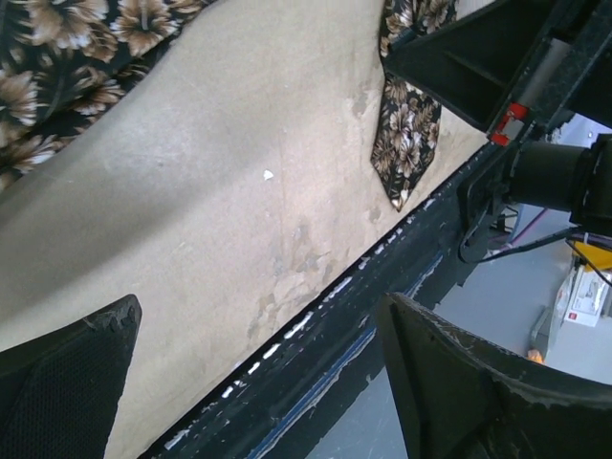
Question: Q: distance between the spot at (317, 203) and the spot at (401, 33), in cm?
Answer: 11.6 centimeters

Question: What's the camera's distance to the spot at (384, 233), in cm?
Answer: 31.3 centimeters

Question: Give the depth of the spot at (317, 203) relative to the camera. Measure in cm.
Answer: 24.9 centimeters

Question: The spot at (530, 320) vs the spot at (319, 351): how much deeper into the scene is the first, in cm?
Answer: 40.2 centimeters

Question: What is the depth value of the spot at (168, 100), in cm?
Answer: 16.6 centimeters

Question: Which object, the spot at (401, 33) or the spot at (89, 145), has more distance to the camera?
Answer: the spot at (401, 33)

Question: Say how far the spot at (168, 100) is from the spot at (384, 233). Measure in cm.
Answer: 19.5 centimeters

